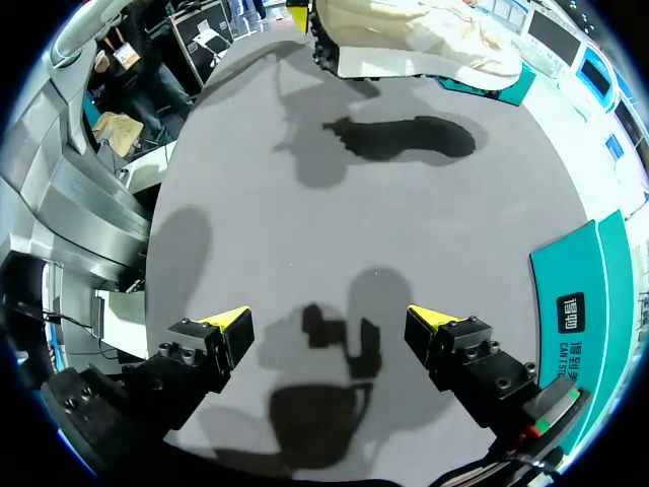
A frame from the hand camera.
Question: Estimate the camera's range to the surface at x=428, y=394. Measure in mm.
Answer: 182 mm

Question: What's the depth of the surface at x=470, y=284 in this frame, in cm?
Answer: 22.5 cm

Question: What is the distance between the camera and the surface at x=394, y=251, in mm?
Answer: 248 mm

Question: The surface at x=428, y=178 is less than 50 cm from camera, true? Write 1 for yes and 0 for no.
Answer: 1

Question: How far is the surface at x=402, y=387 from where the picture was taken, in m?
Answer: 0.190 m

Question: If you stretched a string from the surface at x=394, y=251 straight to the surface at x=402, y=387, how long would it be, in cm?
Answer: 16.6 cm

